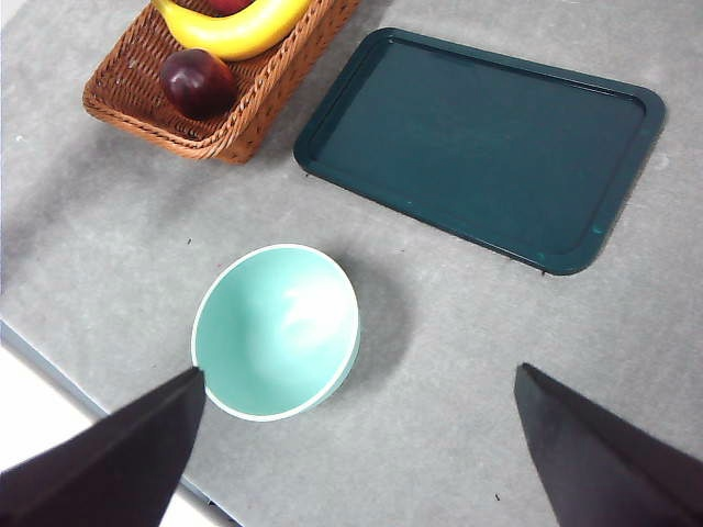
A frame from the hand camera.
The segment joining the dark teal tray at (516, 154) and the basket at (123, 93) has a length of 38.0 centimeters.
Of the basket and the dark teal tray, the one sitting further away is the basket.
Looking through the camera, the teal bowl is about 38.7 centimeters away.
